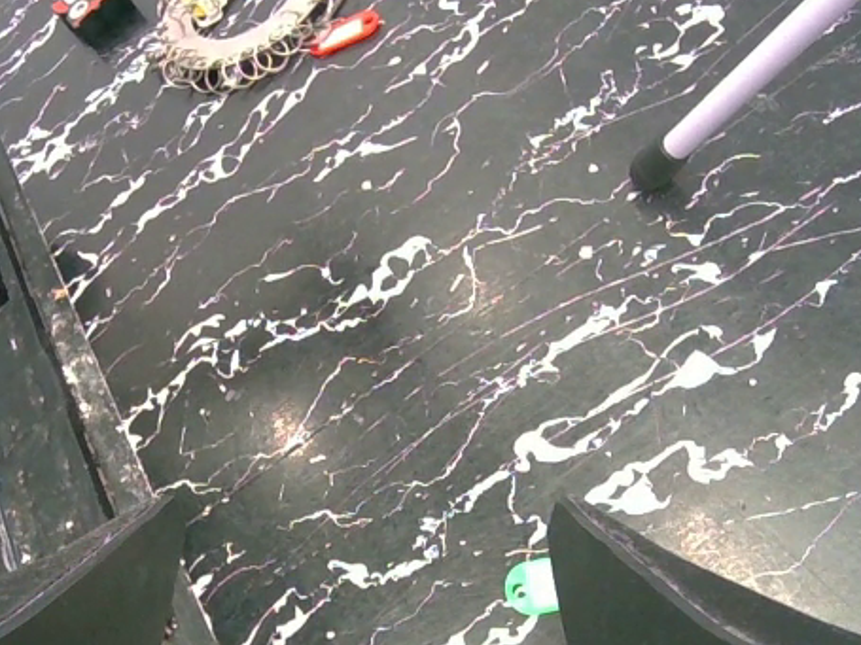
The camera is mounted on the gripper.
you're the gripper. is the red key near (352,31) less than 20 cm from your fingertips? no
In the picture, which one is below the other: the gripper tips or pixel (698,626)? pixel (698,626)
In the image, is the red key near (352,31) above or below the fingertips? above
